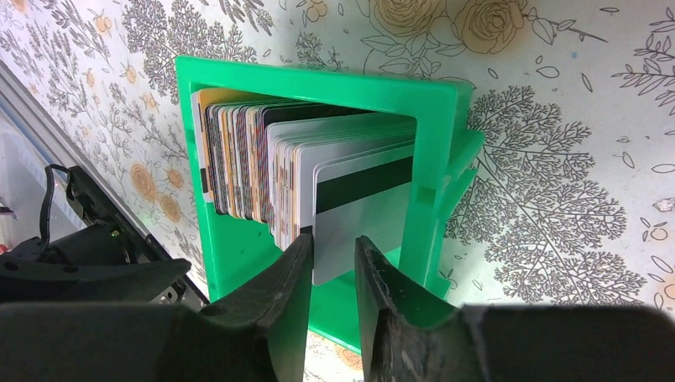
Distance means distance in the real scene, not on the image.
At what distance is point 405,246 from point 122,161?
33.8 centimetres

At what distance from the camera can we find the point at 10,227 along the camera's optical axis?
2.093ft

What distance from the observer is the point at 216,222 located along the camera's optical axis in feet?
0.619

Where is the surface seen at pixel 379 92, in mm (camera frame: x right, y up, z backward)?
(13, 31, -114)

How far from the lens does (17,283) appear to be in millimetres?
227

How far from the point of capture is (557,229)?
17.4 centimetres

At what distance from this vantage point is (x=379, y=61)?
0.189m

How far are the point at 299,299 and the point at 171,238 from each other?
1.019ft

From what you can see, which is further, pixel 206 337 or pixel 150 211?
pixel 150 211

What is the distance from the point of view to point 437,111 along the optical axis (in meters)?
0.107

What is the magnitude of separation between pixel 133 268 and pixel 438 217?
24.7 cm

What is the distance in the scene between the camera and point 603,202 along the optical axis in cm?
16.0

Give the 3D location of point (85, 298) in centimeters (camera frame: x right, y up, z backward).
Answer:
(-18.0, -7.7, -25.5)

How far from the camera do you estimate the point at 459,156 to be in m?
0.135

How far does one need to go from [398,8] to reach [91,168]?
386 mm

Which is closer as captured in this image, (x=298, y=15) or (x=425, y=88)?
(x=425, y=88)

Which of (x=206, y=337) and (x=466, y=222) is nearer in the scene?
(x=206, y=337)

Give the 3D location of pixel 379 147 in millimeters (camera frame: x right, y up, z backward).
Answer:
(17, 18, -147)

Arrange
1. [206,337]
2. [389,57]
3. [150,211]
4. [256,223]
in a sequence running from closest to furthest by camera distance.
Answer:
[206,337], [389,57], [256,223], [150,211]

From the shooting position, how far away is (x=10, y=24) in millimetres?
377

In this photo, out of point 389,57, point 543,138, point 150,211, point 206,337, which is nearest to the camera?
point 206,337

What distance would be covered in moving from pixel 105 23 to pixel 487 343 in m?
0.367

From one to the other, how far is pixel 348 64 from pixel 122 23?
0.206 metres
